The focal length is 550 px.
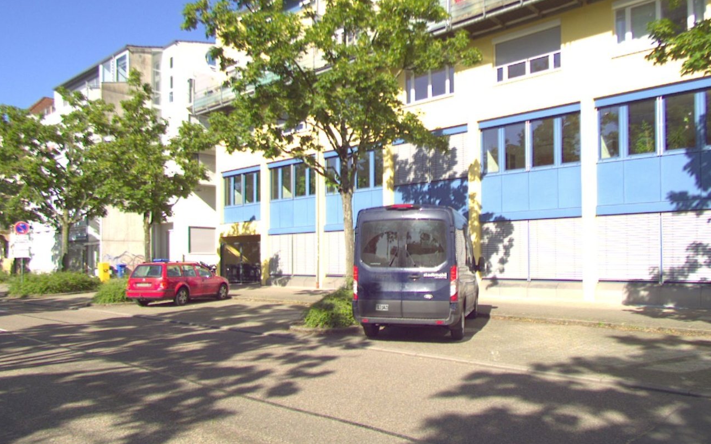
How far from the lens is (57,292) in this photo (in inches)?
1012

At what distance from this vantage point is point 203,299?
64.7 feet

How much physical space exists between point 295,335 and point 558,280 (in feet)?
32.0

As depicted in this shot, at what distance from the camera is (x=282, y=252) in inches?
1053

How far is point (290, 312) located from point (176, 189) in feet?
26.3

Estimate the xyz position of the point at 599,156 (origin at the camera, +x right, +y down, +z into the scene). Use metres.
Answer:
(7.48, -1.96, 16.77)

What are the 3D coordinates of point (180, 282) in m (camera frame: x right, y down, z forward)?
(-5.81, 1.97, 18.42)

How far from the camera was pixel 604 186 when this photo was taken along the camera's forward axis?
16.6 meters

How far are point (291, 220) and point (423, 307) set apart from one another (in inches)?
688

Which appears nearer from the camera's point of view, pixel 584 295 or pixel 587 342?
pixel 587 342

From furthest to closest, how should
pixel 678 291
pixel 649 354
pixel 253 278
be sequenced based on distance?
1. pixel 253 278
2. pixel 678 291
3. pixel 649 354

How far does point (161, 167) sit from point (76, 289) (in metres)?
10.1

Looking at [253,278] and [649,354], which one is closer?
[649,354]

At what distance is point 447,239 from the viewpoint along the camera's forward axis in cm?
960

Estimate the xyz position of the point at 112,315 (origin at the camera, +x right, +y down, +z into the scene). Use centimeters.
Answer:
(-739, 277, 1685)

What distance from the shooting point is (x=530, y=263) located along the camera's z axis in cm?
1803

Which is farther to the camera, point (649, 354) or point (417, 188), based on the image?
point (417, 188)

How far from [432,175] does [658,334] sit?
1135 cm

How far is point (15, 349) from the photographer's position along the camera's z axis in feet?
32.8

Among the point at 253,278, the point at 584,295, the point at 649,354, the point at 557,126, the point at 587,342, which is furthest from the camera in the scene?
the point at 253,278

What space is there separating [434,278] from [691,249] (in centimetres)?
944

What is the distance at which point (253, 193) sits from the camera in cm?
2854

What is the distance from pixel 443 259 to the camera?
958 centimetres
